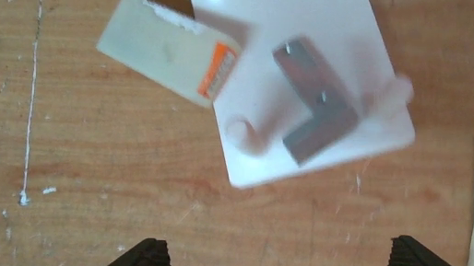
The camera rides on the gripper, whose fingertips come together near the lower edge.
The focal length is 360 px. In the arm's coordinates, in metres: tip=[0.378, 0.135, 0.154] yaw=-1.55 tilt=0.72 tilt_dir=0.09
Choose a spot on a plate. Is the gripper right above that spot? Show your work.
Plate: pixel (346, 31)
Going straight down, the gripper lands at: (296, 234)
Offset right in the picture ≈ 0.036 m
Offset up in the picture ≈ 0.132 m
Picture right, in the arm's axes = (cos(yaw), sin(yaw)) = (cos(-1.55), sin(-1.55)) = (0.021, -1.000)
Picture up, in the arm's axes = (-sin(yaw), cos(yaw)) = (1.000, 0.021)
Move = offset right × picture right + offset up × picture up = 0.036 × (0.021, -1.000) + 0.132 × (1.000, 0.021) = (0.133, -0.033) m
Goal = tip + move = (0.378, 0.135) + (0.133, -0.033) = (0.511, 0.102) m
Distance to move = √(0.133² + (-0.033)²) = 0.137 m
Lined up (within 0.02 m)? 0.137 ≥ 0.02, so no
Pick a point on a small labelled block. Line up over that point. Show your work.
Small labelled block: pixel (170, 50)
Going straight down, the gripper lands at: (296, 234)
Offset right in the picture ≈ -0.080 m
Offset up in the picture ≈ 0.116 m
Picture right, in the arm's axes = (cos(yaw), sin(yaw)) = (cos(-1.55), sin(-1.55)) = (0.021, -1.000)
Picture up, in the arm's axes = (-sin(yaw), cos(yaw)) = (1.000, 0.021)
Move = offset right × picture right + offset up × picture up = -0.080 × (0.021, -1.000) + 0.116 × (1.000, 0.021) = (0.114, 0.082) m
Goal = tip + move = (0.378, 0.135) + (0.114, 0.082) = (0.492, 0.217) m
Distance to move = √(0.114² + 0.082²) = 0.140 m
Already lined up (within 0.02 m)? 0.140 ≥ 0.02, so no
